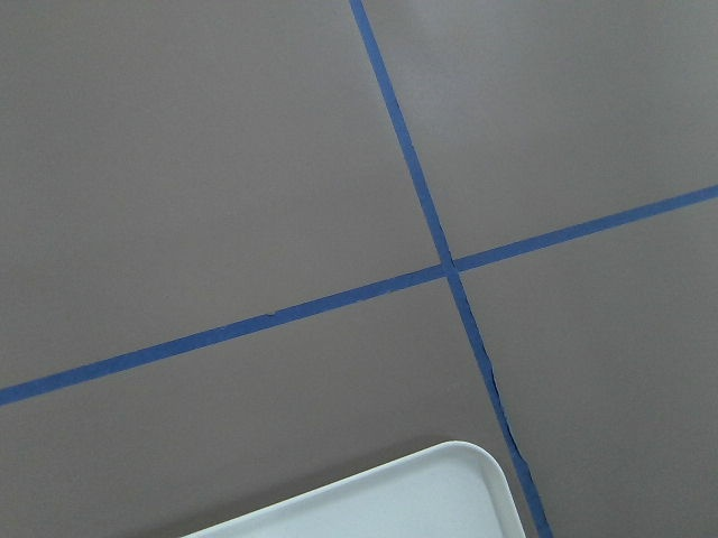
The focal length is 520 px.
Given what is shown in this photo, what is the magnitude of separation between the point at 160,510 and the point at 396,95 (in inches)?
13.23

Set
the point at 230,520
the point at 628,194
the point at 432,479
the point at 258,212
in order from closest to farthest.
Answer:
the point at 230,520
the point at 432,479
the point at 258,212
the point at 628,194

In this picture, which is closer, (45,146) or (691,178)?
(45,146)

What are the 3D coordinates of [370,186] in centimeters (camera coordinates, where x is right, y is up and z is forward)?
(0.8, 6.4, 39.0)

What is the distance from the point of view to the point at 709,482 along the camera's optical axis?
1.234ft

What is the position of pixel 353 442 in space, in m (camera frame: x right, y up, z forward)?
(-0.004, -0.113, 0.345)

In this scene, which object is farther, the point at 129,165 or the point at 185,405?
the point at 129,165

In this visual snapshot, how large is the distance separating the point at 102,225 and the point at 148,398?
0.12 m

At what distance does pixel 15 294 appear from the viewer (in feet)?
1.10

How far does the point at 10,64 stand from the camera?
0.37 metres

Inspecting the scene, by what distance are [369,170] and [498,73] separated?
14.4 centimetres

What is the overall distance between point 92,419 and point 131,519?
0.07m

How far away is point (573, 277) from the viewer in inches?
15.67

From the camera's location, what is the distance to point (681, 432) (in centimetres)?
38.2

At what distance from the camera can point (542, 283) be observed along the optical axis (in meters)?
0.39

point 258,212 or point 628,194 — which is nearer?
point 258,212

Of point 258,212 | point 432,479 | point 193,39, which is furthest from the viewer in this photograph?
point 193,39

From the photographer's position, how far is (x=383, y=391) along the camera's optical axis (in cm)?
35.6

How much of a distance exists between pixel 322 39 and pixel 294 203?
0.14 meters

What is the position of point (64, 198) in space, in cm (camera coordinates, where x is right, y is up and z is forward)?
(-20.0, 5.0, 35.4)

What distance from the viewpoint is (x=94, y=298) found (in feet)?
1.12

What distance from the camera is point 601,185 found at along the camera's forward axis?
0.42 m

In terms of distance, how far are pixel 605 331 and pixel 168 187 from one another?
1.102 feet
